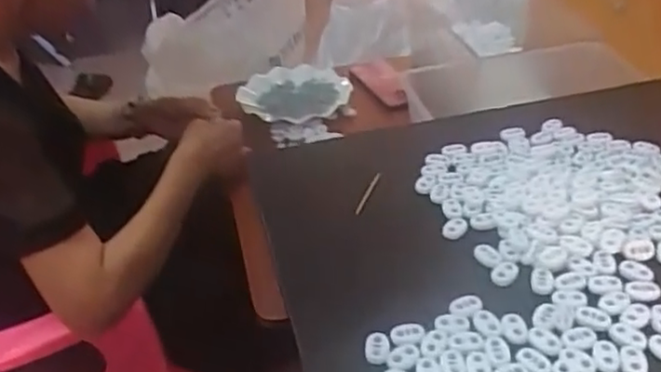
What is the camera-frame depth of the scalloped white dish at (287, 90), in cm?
112.0
